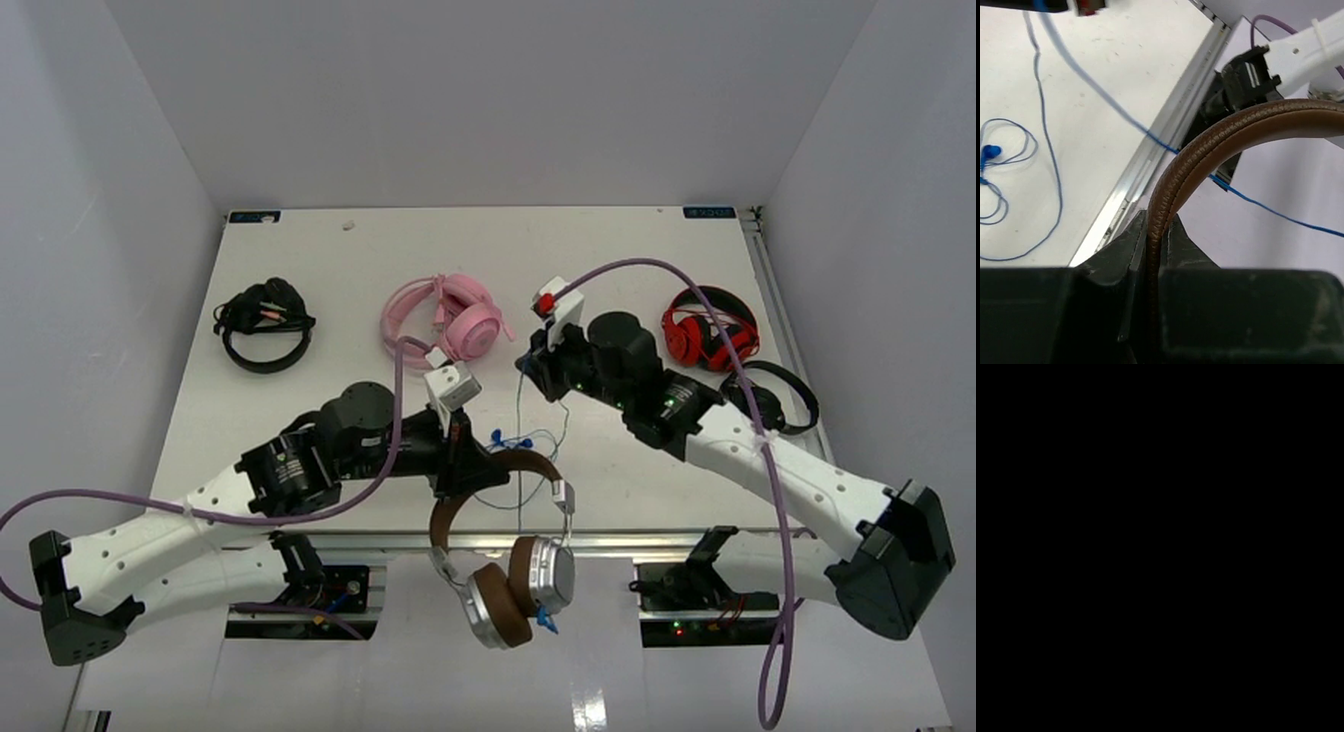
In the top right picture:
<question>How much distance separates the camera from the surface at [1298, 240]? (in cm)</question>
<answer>It's about 54.3 cm away.</answer>
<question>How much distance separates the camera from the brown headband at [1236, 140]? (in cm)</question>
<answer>It's about 11.2 cm away.</answer>
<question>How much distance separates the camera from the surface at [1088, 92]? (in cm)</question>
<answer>It's about 43.0 cm away.</answer>
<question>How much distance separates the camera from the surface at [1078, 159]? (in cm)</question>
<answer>It's about 39.5 cm away.</answer>
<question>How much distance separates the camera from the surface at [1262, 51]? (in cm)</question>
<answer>It's about 38.2 cm away.</answer>
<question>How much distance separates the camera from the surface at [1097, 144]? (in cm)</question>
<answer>It's about 41.3 cm away.</answer>
